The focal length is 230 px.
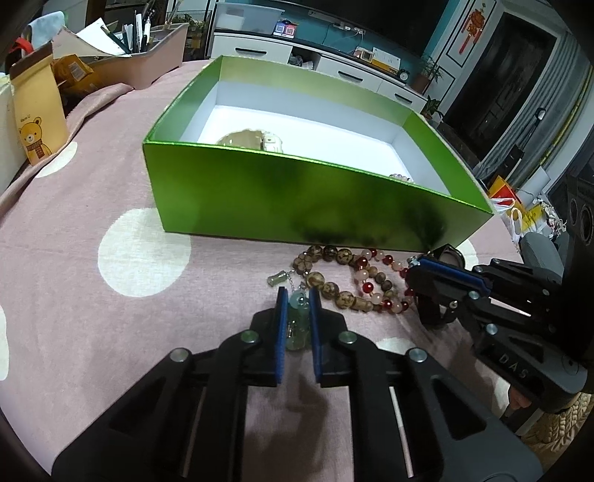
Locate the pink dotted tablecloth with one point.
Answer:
(92,304)

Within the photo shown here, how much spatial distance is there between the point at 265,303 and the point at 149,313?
0.07 meters

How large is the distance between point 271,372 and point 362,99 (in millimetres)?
312

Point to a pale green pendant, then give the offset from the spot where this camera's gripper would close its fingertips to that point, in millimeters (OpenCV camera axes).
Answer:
(299,320), offset (1, 11, -14)

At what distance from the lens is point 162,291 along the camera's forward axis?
11.7 cm

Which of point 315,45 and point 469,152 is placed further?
point 469,152

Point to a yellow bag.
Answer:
(37,119)

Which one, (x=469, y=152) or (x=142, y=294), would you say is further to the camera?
(x=469, y=152)

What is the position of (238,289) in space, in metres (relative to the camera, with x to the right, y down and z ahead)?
(-0.036, 0.033, 0.133)

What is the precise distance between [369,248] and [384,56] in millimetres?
2337

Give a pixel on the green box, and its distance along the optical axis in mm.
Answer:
(297, 200), 125 mm

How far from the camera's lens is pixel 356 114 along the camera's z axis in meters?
0.28

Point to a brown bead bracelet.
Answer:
(335, 276)

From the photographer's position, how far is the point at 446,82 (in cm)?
174.2

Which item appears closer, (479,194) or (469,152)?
(479,194)

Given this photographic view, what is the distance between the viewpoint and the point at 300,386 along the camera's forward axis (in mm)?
109

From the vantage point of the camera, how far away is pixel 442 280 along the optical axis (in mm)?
120

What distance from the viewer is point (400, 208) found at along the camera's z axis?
0.14 m

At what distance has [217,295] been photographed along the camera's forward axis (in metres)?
0.13

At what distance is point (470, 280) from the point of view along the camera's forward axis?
109 millimetres

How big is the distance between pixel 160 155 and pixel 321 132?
226 mm

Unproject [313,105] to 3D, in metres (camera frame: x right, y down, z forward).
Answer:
(0.021, -0.169, 0.264)
